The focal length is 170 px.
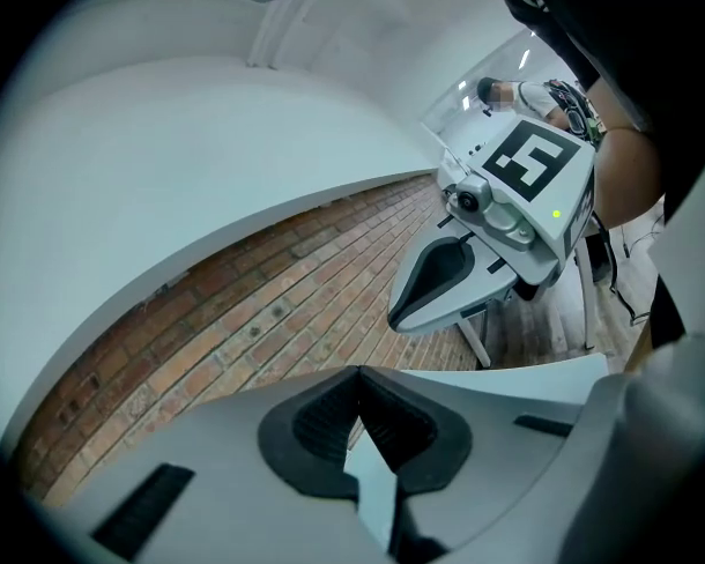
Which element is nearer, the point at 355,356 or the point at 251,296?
the point at 251,296

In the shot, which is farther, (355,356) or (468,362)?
(468,362)

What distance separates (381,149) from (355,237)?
30.13 inches

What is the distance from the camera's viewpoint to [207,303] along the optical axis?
0.396 metres

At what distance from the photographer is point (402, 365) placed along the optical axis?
67.6 cm

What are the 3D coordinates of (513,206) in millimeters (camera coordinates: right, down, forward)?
(109, -52, 88)

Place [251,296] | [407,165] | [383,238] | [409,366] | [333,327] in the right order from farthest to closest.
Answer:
[407,165]
[383,238]
[409,366]
[333,327]
[251,296]

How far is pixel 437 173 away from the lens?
203.2 cm

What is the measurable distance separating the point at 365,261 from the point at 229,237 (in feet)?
1.741

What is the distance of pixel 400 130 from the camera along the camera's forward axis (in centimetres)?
165.5

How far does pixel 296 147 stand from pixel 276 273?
1.642 ft

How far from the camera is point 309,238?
0.648 metres

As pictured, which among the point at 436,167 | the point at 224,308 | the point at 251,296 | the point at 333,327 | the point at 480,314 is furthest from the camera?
the point at 436,167

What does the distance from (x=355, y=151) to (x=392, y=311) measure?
3.182 feet

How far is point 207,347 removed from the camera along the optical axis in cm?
36.1

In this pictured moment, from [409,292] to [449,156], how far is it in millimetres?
3096

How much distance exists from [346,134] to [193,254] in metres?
0.988

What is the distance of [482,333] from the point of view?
1249 mm

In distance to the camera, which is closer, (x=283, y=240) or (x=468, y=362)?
(x=283, y=240)

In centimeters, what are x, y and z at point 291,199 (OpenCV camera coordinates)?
(-18.2, -24.8, 48.3)

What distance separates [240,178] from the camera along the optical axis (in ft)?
1.337

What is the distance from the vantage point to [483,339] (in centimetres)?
122.0

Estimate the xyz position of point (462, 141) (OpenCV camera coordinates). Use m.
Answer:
(3.115, -4.025, 3.691)
